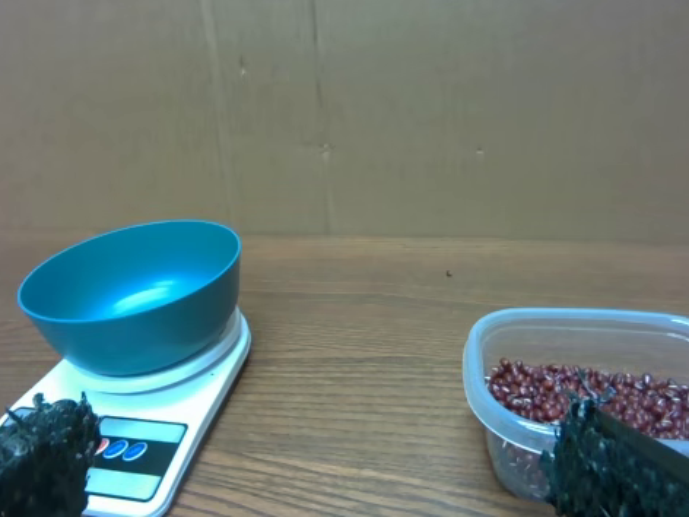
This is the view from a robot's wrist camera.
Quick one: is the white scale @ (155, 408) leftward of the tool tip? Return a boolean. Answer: True
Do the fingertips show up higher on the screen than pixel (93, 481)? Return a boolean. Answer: True.
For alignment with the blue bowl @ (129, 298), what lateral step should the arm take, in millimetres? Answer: 188 mm left to line up with the blue bowl @ (129, 298).
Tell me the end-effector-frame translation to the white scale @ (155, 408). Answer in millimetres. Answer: Using the gripper's own axes, the move from the fingertips to the white scale @ (155, 408) is 127 mm left, 169 mm down and 187 mm forward.
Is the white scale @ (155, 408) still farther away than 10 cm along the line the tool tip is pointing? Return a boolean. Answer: True
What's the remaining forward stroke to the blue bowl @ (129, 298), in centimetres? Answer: Approx. 30.4 cm.
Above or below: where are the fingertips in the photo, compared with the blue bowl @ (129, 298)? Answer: The fingertips appear below the blue bowl @ (129, 298) in the photo.
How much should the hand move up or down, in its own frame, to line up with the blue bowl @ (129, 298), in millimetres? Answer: The up/down offset of the blue bowl @ (129, 298) from the tool axis, in the gripper's frame, is 148 mm down.
